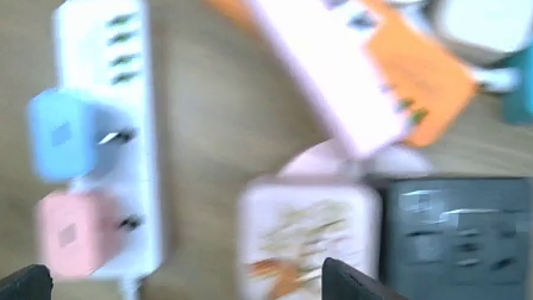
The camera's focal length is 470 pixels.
Should the end effector go left or right so it's aligned with the strip at pixel 115,102? Left.
Determine the left-right offset of the pink plug at pixel 71,233 from the fingertips. No need to be exact. Left 6 centimetres.
How far forward, along the gripper's axis, is the strip at pixel 115,102 from the tips of the jaws? No need to be exact. About 13 centimetres.
find the forward offset of the pink plug at pixel 71,233 from the fingertips along the gripper's pointing direction
No need to be exact. About 6 centimetres.
